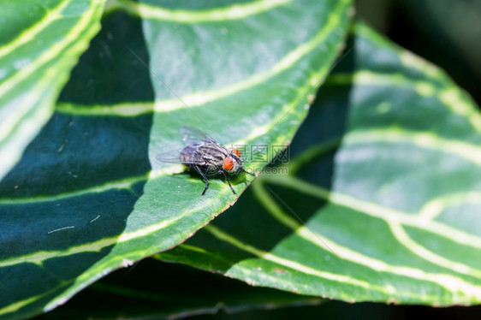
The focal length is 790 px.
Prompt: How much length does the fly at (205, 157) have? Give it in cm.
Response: 1.2 cm

